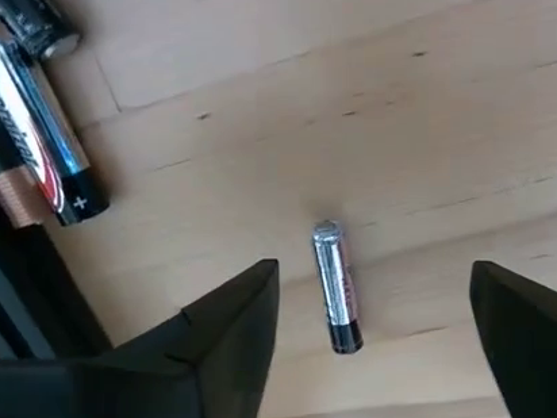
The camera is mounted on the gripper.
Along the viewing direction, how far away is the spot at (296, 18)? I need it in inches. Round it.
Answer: 4 inches
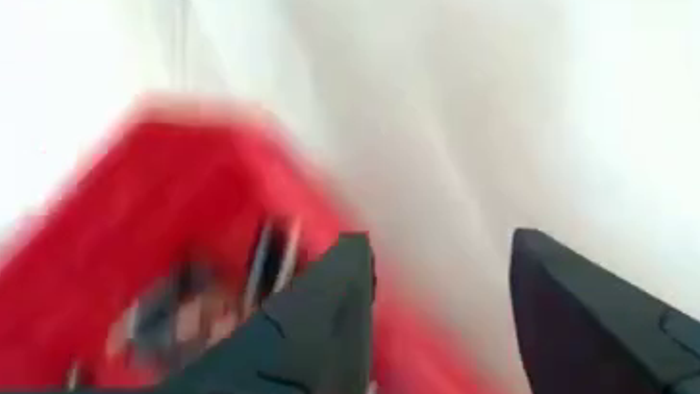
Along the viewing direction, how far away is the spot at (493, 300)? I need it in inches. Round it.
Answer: 11 inches
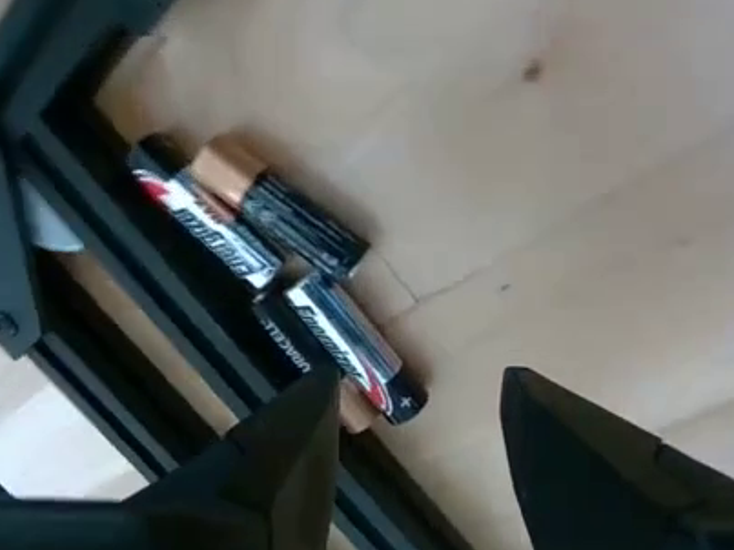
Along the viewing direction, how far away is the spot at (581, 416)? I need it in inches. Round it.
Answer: 3 inches
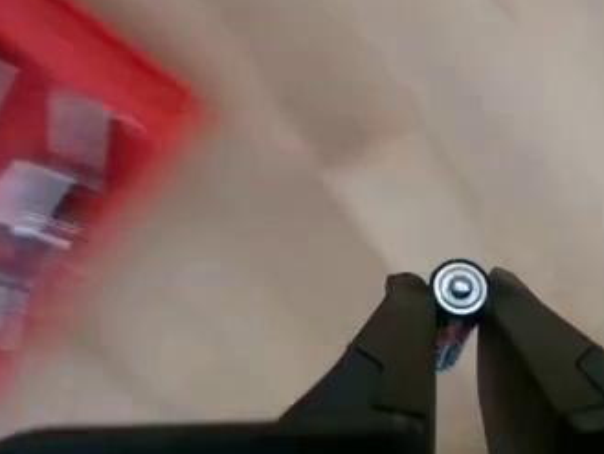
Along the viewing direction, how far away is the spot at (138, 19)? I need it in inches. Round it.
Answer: 9 inches
